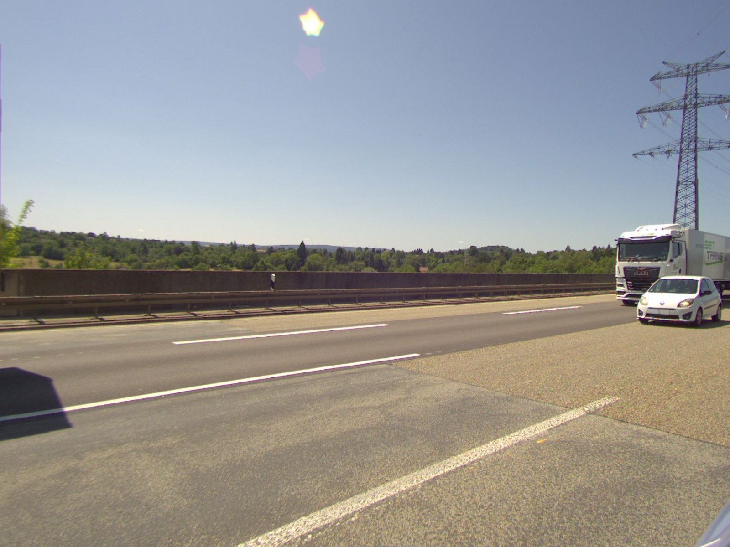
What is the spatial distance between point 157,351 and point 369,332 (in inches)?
183

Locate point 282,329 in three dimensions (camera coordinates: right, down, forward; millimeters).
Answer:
(-2073, 1368, 11554)

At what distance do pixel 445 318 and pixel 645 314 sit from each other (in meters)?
6.08

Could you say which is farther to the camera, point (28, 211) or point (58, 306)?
point (28, 211)

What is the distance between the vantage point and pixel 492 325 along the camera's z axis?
12.7 metres

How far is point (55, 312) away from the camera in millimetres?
13150

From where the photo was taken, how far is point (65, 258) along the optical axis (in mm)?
20523

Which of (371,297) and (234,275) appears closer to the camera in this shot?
(234,275)

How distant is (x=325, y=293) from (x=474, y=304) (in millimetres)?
7446

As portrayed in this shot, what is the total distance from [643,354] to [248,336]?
27.3 ft

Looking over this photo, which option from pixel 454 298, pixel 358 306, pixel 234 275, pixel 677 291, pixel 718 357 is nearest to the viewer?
pixel 718 357

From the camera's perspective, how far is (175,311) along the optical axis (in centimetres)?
1463

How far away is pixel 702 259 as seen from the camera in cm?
2136

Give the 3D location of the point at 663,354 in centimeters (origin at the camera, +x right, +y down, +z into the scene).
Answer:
(567, 148, 834)

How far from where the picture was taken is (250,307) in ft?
52.5

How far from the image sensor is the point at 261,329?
11.7 metres

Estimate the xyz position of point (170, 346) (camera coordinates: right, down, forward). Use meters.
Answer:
(-3.72, 1.35, 8.96)

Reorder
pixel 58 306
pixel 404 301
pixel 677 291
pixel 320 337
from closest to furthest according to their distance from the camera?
pixel 320 337 < pixel 58 306 < pixel 677 291 < pixel 404 301

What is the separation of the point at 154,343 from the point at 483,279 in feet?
63.3

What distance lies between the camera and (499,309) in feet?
59.2

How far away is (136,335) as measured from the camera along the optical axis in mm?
10468

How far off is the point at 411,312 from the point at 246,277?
6082 millimetres
